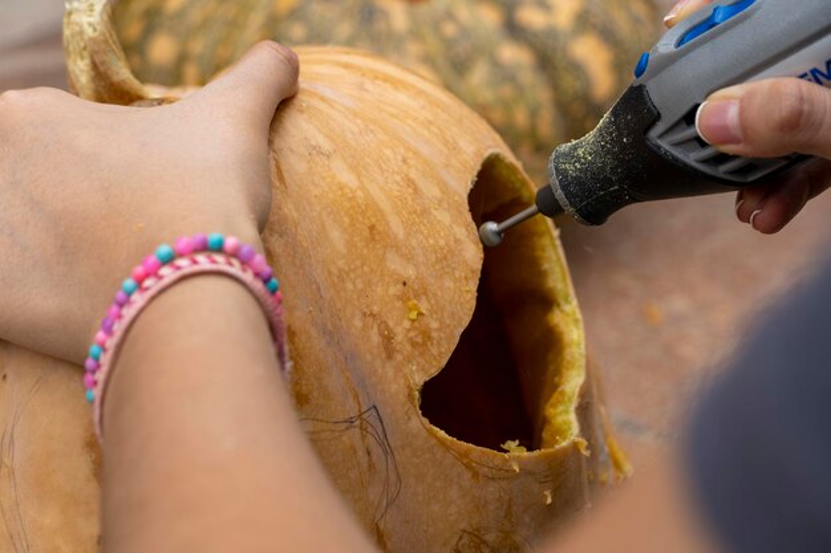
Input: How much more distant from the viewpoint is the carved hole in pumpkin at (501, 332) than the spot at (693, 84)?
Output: 147 mm
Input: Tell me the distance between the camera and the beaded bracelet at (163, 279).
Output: 370 mm
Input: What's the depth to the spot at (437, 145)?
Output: 502 mm
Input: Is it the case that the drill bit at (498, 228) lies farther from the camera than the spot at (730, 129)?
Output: yep
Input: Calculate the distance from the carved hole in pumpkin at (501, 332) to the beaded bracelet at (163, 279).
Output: 214 mm
